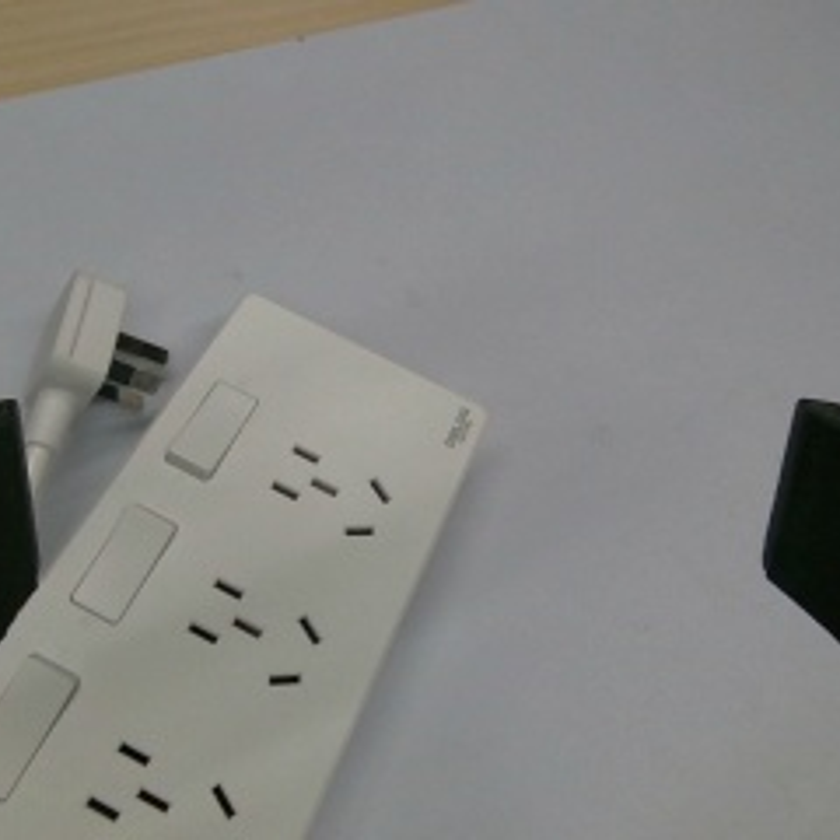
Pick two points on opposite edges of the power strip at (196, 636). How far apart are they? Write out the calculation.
Actual size ~ 8.4 cm
Endpoints: (69, 549), (345, 739)
Apparent size = sqrt((345 - 69)**2 + (739 - 549)**2) = 335 px
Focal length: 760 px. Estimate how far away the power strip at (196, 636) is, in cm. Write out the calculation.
Depth = focal length * actual size / apparent size = 760 * 8.4 / 335 = 19.1 cm
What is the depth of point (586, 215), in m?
0.311
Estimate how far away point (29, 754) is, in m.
0.171
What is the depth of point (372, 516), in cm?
21.1
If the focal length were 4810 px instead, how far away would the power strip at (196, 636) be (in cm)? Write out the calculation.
Depth = focal length * actual size / apparent size = 4810 * 8.4 / 335 = 120.6 cm
